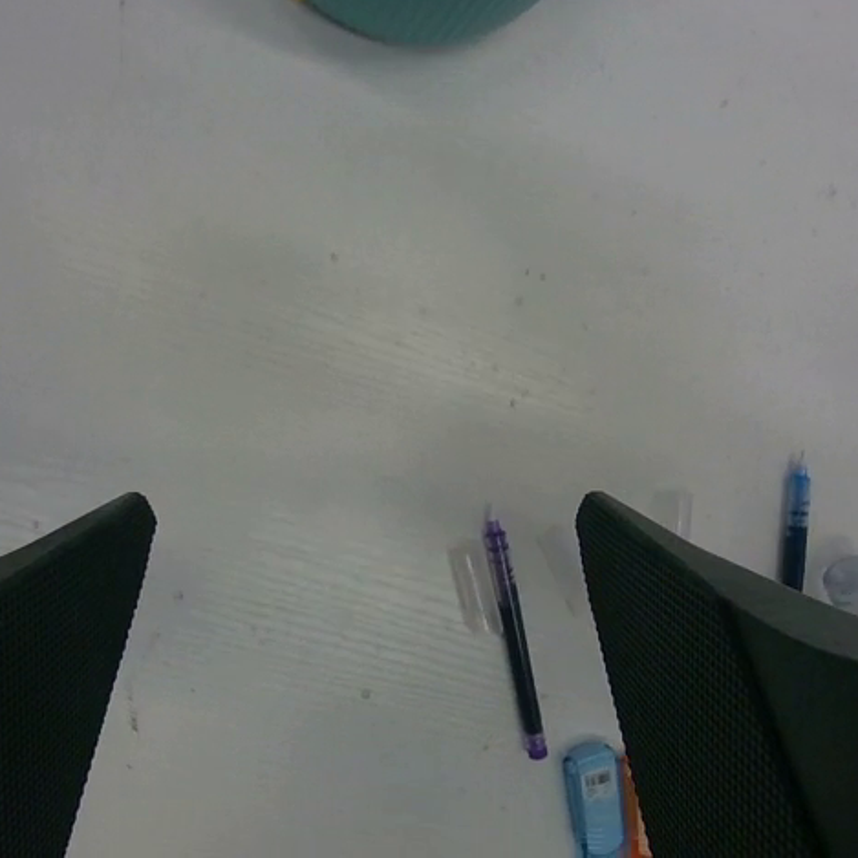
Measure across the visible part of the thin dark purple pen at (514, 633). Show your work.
True size ≈ 12.0 cm
Opposite edges: (489, 507), (539, 758)
Size in the image = √((539 - 489)² + (758 - 507)²) = 256 px
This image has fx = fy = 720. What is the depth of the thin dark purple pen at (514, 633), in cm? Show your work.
Depth = focal length · true size / size in the image = 720 · 12.0 / 256 = 33.8 cm
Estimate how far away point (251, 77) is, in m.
0.285
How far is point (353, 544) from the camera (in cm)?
30.9
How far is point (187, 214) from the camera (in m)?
0.283
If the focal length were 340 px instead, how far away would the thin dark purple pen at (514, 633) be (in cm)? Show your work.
Depth = focal length · true size / size in the image = 340 · 12.0 / 256 = 15.9 cm
